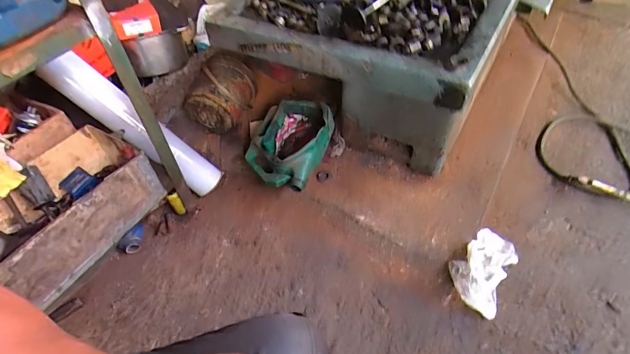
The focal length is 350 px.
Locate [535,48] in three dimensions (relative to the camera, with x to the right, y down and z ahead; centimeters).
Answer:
(99.6, -58.0, 157.9)

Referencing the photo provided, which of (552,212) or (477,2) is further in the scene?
(552,212)

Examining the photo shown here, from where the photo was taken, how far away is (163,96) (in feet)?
3.974

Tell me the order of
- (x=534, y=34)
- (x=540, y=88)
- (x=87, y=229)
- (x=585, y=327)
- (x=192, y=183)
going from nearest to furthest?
(x=87, y=229)
(x=585, y=327)
(x=192, y=183)
(x=540, y=88)
(x=534, y=34)

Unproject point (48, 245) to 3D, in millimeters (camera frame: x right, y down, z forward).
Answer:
(-507, 131, 666)

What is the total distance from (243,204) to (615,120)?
1375 mm

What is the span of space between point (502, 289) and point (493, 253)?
0.096m

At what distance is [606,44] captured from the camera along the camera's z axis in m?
1.646

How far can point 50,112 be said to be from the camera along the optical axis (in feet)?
2.778

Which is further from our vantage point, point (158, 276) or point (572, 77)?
point (572, 77)

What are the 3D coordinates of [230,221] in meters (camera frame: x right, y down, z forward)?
(-0.251, 0.132, 1.045)

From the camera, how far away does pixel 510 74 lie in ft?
4.800

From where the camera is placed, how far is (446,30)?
0.469 metres

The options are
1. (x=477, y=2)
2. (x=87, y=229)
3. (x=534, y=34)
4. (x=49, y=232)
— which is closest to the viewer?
(x=477, y=2)

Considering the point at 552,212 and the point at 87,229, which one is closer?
the point at 87,229

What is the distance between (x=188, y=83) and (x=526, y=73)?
1354 mm

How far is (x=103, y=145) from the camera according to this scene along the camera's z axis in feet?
2.878

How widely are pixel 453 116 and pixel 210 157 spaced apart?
76.3 cm

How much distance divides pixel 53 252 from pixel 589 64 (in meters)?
2.044

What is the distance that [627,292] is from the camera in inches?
34.16

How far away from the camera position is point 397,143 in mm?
1058

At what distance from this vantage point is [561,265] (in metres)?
0.931

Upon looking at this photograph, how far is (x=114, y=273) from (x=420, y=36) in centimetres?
92.9
